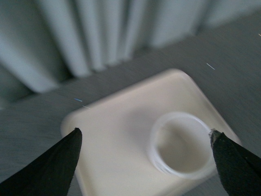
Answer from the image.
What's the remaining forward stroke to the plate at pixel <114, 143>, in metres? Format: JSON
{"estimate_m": 0.171}
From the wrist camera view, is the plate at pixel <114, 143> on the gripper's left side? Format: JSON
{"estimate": true}
